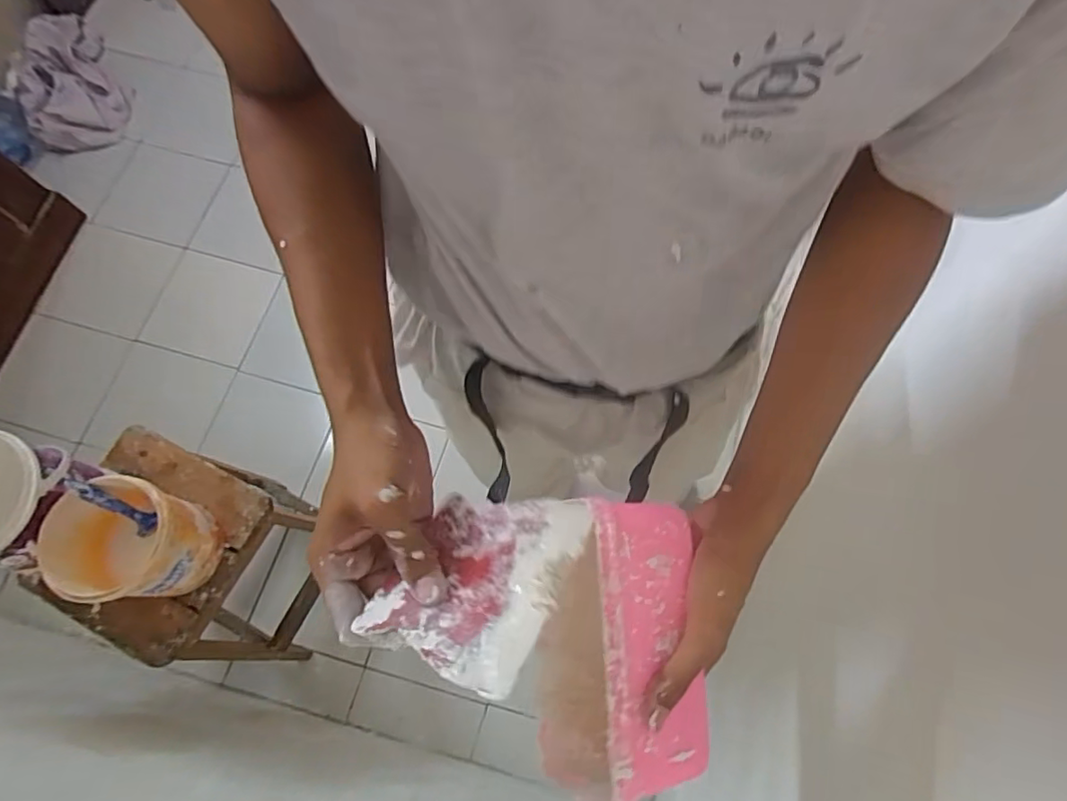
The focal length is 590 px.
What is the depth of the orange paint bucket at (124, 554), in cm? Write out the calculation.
Endpoints: (35, 542), (222, 542)
True size ~ 26.7 cm
Size in the image = 222 - 35 = 187 px
Distance = focal length * true size / size in the image = 590 * 26.7 / 187 = 84.2 cm
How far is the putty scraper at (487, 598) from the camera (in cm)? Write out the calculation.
Endpoints: (582, 500), (482, 699)
True size ~ 12.7 cm
Size in the image = sqrt((582 - 482)**2 + (699 - 500)**2) = 223 px
Distance = focal length * true size / size in the image = 590 * 12.7 / 223 = 33.6 cm
